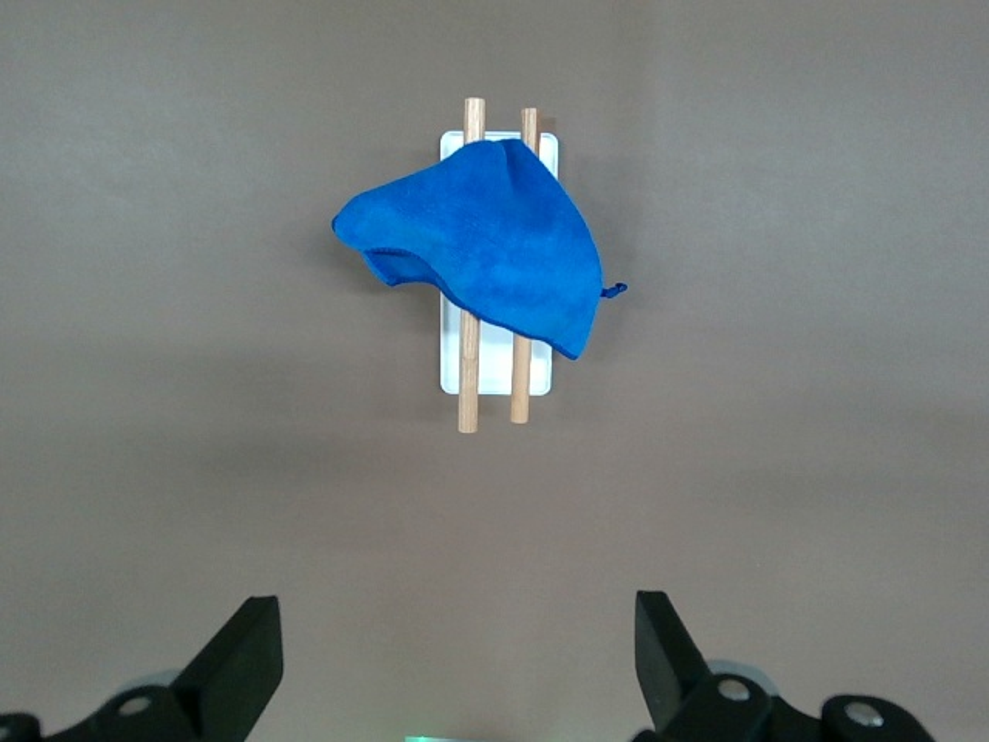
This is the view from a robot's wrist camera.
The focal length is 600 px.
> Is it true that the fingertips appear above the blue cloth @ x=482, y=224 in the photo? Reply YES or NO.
NO.
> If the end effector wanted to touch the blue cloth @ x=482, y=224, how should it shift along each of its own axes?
0.001 metres to the left, 0.144 metres up, 0.256 metres forward.
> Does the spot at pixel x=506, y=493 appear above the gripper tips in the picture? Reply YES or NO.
YES.
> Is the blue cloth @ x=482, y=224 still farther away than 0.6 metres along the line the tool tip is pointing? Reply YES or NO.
NO.
